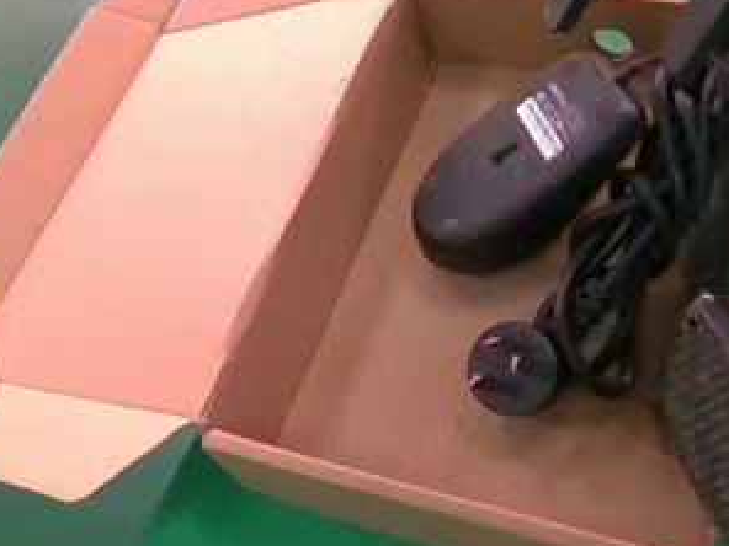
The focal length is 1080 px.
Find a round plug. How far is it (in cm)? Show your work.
Location: (515, 367)
Endpoints: (480, 336), (548, 404)
Apparent size = √((548 − 480)² + (404 − 336)²) = 96 px
True size ≈ 3.5 cm
Distance = focal length × true size ÷ apparent size = 1080 × 3.5 ÷ 96 = 39.4 cm
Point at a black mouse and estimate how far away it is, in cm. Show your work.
Location: (520, 158)
Endpoints: (430, 260), (619, 72)
Apparent size = √((619 − 430)² + (260 − 72)²) = 267 px
True size ≈ 10.3 cm
Distance = focal length × true size ÷ apparent size = 1080 × 10.3 ÷ 267 = 41.7 cm
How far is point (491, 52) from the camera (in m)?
0.496
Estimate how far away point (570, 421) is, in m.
0.405
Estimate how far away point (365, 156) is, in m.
0.472
